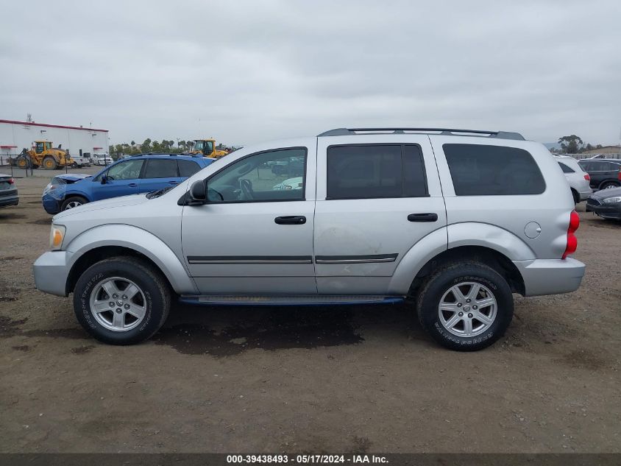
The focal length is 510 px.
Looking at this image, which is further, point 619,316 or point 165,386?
point 619,316

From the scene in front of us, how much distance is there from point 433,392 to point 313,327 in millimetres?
1609

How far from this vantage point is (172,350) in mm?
4513

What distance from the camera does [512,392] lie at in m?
3.73

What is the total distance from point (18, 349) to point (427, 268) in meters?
3.69

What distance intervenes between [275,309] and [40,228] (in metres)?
8.00

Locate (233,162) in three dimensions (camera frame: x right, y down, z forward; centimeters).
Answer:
(-69, -64, 459)

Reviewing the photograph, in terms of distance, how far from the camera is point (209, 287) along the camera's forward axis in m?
4.57

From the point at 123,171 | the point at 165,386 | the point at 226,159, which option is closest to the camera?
the point at 165,386

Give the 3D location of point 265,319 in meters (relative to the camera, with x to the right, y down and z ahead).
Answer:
(-0.46, 0.90, 5.32)

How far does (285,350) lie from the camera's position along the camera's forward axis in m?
4.52

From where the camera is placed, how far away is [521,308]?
18.2 feet

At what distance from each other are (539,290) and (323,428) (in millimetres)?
2316

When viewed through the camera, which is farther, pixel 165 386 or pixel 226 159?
pixel 226 159

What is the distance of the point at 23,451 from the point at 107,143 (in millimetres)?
77196

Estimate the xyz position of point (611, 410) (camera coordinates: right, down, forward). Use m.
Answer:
(2.05, 1.21, 3.47)

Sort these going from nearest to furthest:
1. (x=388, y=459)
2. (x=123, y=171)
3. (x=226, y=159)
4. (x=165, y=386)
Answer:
1. (x=388, y=459)
2. (x=165, y=386)
3. (x=226, y=159)
4. (x=123, y=171)

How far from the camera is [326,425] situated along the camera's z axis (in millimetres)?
3303

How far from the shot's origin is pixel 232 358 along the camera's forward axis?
434 cm

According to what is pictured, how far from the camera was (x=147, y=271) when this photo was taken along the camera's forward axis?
4489 millimetres

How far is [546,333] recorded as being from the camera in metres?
4.88

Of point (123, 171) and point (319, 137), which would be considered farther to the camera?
point (123, 171)

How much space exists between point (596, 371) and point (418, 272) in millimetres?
1589
